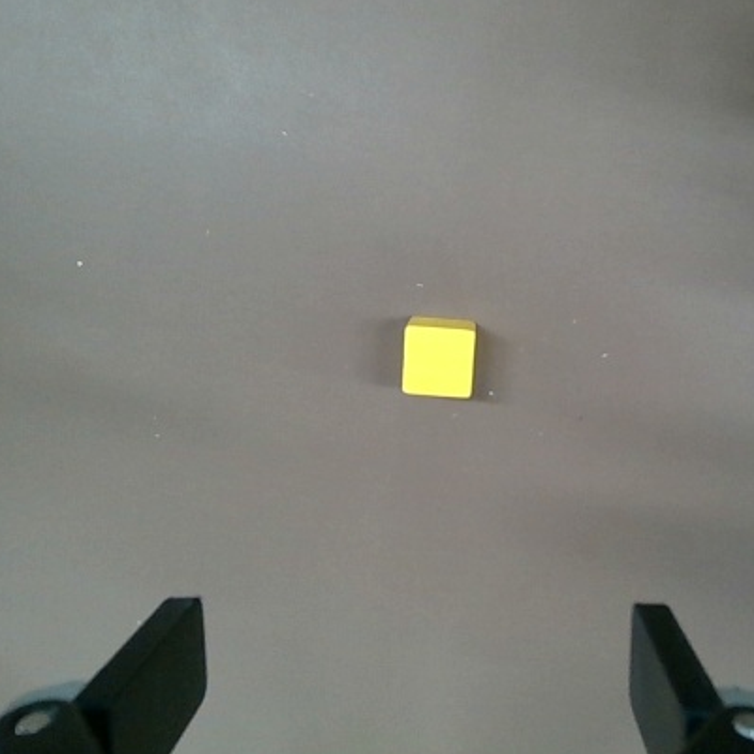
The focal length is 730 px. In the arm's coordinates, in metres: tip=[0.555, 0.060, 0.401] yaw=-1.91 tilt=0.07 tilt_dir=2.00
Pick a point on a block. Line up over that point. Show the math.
Block: at (440, 360)
Where the gripper would land: (479, 348)
Error right in the image ≈ -0.026 m
Error up in the image ≈ -0.001 m
Image right, in the arm's axes = (cos(yaw), sin(yaw)) = (cos(-1.91), sin(-1.91)) = (-0.333, -0.943)
Image up, in the arm's axes = (-sin(yaw), cos(yaw)) = (0.943, -0.333)
Move = error right * image right + error up * image up = -0.026 * (-0.333, -0.943) + (-0.001) * (0.943, -0.333) = (0.008, 0.025) m
Target = tip + move = (0.555, 0.060) + (0.008, 0.025) = (0.563, 0.085) m
Distance to move = sqrt(0.008^2 + 0.025^2) = 0.026 m
Lined up already (within 0.02 m)? 0.026 >= 0.02, so no
